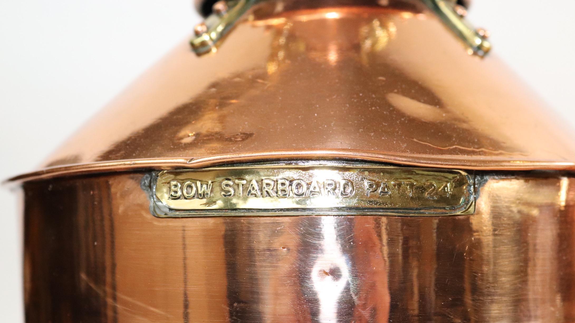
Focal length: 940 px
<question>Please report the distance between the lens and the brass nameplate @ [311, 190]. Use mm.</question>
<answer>333</answer>
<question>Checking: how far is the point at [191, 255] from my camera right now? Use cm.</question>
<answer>34.4</answer>
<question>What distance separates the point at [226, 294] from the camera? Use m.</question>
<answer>0.341</answer>
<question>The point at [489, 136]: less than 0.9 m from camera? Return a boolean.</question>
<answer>true</answer>
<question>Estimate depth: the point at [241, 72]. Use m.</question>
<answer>0.386</answer>
